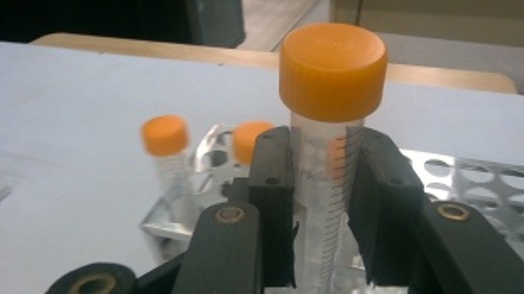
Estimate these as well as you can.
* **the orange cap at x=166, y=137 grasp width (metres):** 0.02
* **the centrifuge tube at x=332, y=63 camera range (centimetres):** 6
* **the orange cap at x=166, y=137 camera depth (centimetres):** 17
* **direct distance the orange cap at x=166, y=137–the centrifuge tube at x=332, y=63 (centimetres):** 13
